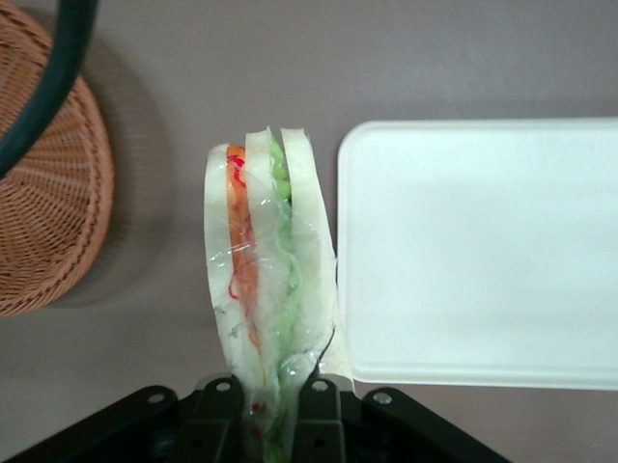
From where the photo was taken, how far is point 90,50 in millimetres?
347

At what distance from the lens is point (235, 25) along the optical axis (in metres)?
0.335

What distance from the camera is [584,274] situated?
365 millimetres

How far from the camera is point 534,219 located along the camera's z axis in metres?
0.355

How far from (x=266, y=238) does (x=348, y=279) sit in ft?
0.826

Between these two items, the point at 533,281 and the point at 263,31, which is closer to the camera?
the point at 263,31

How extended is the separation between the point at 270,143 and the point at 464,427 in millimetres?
404

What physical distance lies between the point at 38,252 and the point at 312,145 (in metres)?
0.301

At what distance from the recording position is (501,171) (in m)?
0.347

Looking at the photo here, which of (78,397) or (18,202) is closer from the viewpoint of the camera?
(18,202)

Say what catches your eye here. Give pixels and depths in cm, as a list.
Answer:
- basket (48, 221): 37.1 cm
- sandwich (266, 261): 13.2 cm

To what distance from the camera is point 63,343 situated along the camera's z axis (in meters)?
0.424

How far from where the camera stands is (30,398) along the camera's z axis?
446 millimetres

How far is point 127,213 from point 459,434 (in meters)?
0.372

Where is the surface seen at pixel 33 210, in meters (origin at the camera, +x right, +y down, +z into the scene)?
(-0.276, -0.026, 0.369)

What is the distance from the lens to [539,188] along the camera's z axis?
0.348 metres

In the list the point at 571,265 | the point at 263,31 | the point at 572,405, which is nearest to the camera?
the point at 263,31

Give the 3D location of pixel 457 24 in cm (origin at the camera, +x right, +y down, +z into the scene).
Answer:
(12.6, -18.4, 32.3)
